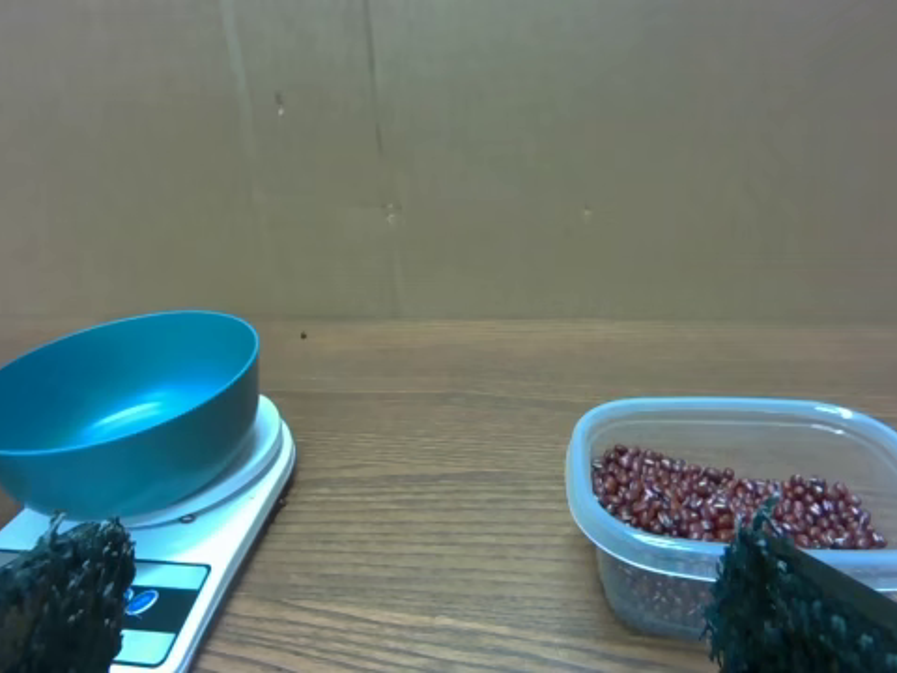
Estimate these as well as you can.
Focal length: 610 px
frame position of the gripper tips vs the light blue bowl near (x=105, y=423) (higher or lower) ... lower
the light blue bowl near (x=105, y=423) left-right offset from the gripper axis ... 226mm to the left
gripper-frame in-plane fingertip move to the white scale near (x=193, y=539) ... 134mm to the left, 174mm down
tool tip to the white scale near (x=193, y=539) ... 288mm
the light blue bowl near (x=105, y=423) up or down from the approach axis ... down
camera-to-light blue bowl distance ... 415mm
